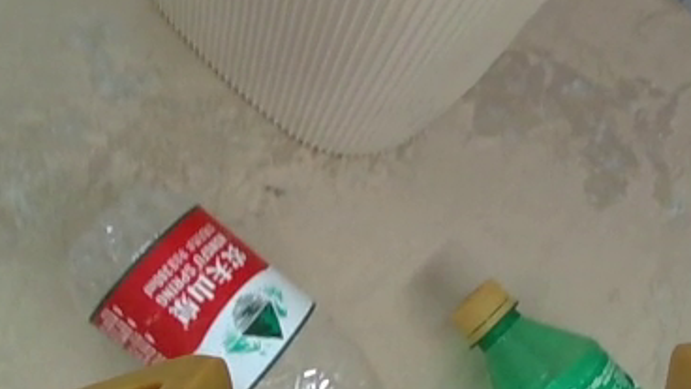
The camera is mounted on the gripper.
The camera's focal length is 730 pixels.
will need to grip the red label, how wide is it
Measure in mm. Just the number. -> 36
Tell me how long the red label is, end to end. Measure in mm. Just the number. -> 58
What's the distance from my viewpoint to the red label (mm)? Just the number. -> 281
